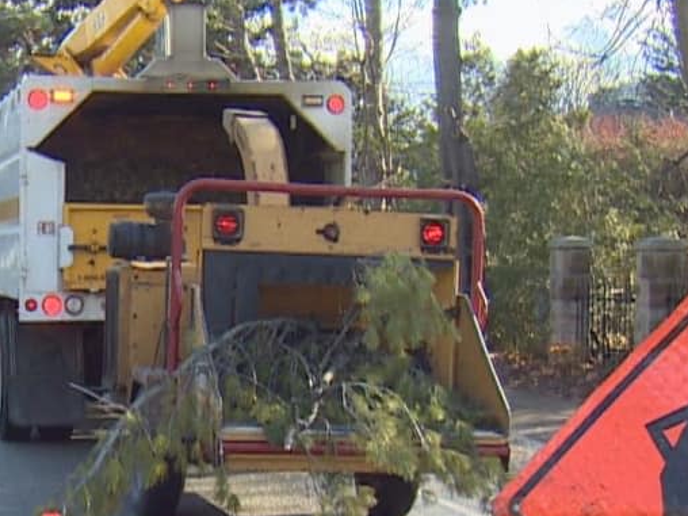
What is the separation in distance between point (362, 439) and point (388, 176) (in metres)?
17.4

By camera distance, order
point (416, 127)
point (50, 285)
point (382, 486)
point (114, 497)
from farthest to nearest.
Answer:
1. point (416, 127)
2. point (50, 285)
3. point (382, 486)
4. point (114, 497)

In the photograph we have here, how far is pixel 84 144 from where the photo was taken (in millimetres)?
12450

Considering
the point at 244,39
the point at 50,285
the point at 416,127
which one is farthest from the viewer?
the point at 244,39

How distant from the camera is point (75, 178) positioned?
12321mm

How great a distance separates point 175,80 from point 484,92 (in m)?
14.8

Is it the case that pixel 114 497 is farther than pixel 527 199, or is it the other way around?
pixel 527 199

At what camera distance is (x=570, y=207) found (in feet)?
64.7

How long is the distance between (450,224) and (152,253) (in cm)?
178

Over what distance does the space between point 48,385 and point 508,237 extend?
343 inches

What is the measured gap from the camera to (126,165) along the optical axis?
1256cm

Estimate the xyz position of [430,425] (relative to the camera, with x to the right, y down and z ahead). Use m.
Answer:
(0.42, 0.83, 7.80)

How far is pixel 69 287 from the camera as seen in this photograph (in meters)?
11.7

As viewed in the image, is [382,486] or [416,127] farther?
[416,127]

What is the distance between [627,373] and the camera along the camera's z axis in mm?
3931

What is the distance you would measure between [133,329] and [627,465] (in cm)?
564

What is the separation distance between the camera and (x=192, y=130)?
12652 millimetres

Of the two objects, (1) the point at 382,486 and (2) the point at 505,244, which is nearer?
(1) the point at 382,486

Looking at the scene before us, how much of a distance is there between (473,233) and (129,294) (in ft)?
6.63

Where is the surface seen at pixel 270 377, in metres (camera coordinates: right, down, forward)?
(-0.37, 0.60, 7.98)

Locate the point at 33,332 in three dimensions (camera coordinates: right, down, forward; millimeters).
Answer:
(-2452, 582, 12353)

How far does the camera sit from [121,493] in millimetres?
7378

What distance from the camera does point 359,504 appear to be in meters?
7.66
